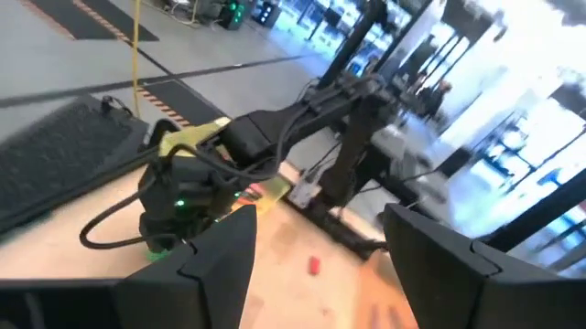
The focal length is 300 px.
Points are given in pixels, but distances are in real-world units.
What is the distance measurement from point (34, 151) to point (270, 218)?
0.693 meters

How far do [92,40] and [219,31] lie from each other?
2386mm

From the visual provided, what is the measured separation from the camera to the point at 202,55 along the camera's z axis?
137.98 inches

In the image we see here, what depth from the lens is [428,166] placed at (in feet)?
5.170

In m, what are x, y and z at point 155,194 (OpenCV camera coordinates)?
(-0.162, 0.031, 0.341)

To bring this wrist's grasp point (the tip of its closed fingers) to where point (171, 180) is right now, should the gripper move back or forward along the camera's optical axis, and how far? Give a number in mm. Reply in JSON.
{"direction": "forward", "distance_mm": 214}

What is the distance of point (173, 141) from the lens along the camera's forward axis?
2.049ft

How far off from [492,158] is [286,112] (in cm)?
453.4

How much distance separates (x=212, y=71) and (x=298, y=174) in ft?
9.278

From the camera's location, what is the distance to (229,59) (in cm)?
384.7

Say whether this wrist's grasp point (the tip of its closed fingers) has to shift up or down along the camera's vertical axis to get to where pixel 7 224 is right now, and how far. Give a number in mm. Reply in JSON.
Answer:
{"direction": "down", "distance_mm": 55}

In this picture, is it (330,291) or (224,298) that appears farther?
(330,291)

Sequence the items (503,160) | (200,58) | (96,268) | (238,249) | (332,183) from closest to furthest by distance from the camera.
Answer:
(238,249) < (96,268) < (332,183) < (200,58) < (503,160)

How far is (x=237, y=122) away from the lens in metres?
0.375

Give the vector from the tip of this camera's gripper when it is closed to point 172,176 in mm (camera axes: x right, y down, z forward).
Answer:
(-144, -9, 214)

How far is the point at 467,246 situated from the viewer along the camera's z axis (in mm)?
72

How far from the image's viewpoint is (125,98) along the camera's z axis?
2.119 m

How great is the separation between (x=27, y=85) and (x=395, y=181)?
2097 millimetres

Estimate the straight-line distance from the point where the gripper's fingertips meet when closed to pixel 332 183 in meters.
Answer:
0.606

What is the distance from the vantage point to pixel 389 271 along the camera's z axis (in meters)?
0.751

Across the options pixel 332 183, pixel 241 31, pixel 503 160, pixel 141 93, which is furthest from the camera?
pixel 241 31

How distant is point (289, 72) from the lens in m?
4.950

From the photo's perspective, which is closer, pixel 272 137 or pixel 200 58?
pixel 272 137

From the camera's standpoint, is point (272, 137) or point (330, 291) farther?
point (330, 291)

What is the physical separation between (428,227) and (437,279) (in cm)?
1.5

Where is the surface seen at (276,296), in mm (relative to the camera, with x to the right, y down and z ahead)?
(-35, 237, 542)

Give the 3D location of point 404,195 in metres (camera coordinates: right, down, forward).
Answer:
(0.419, 0.107, 1.137)
